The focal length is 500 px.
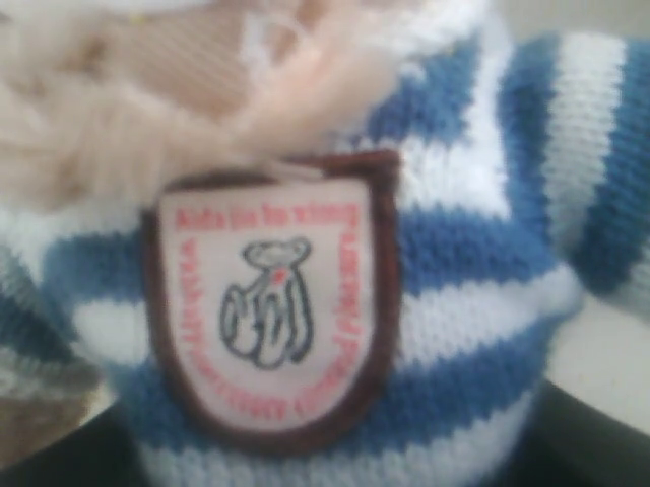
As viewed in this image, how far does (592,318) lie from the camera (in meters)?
0.189

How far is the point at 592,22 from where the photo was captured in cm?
16.6

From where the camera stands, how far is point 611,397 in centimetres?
19.6

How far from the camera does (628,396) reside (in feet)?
0.641

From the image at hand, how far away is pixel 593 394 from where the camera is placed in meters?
0.197
